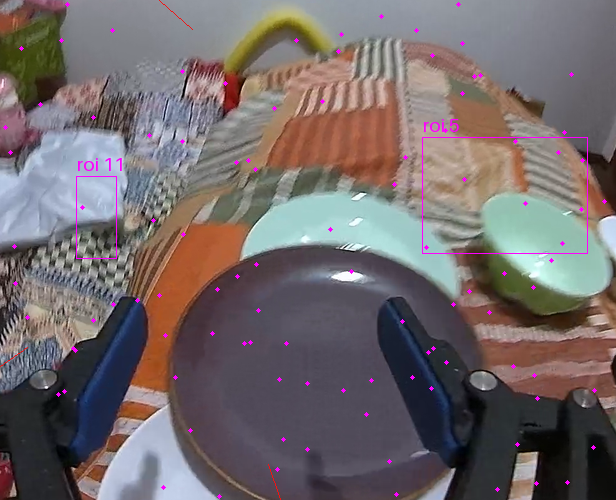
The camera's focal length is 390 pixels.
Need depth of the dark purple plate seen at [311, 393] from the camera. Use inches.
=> about 8.2 in
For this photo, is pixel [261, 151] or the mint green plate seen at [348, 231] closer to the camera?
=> the mint green plate seen at [348, 231]
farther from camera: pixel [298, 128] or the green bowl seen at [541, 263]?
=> pixel [298, 128]
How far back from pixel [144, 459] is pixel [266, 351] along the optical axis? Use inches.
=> about 2.1 in
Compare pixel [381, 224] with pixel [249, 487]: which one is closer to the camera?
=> pixel [249, 487]
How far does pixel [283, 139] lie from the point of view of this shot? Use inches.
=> about 19.7 in
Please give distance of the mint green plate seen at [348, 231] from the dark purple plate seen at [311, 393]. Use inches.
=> about 7.3 in
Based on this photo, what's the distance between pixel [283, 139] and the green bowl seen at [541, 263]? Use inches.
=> about 14.1 in
